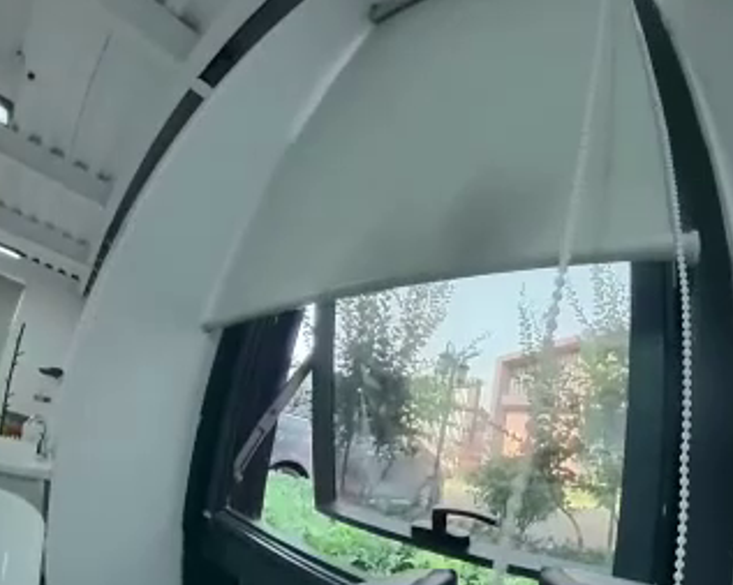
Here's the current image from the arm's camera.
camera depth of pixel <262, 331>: 75.4cm
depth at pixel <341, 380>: 77.3cm
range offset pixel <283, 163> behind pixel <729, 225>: 71.0cm
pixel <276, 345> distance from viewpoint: 77.9cm
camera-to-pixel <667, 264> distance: 23.4cm
